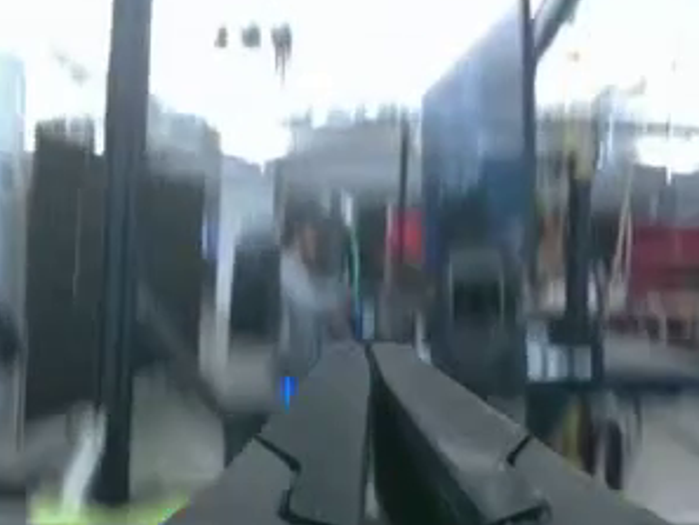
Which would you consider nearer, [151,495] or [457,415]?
[457,415]

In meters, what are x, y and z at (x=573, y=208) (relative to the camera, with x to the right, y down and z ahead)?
(0.521, -0.129, 1.836)

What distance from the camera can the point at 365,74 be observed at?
329.1 centimetres

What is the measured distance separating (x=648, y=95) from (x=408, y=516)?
401.9cm

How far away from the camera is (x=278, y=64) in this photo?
3223 mm

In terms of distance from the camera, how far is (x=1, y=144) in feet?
11.493

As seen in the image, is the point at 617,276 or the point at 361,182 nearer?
the point at 361,182

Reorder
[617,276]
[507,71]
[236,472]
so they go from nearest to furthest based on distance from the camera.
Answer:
[236,472], [507,71], [617,276]

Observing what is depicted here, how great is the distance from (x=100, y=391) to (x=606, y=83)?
3408 mm

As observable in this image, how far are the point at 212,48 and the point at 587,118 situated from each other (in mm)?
1827

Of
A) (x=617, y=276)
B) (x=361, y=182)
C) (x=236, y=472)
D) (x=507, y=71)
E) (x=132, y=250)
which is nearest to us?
(x=236, y=472)

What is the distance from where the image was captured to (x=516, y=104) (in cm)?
99.3

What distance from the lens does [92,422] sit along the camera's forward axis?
0.783 metres

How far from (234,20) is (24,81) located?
112.2 cm

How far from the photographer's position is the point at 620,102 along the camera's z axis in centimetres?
373.8

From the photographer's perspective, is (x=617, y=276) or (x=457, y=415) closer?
(x=457, y=415)

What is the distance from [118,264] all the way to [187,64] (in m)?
2.602

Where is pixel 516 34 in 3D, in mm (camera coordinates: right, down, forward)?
(218, -301, 1014)

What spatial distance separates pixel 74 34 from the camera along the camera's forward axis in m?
3.415

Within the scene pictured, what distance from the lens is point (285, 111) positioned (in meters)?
3.298

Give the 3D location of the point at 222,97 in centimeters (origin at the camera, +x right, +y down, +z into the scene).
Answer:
(-54.9, -70.6, 322.5)

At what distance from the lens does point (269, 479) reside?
0.066m
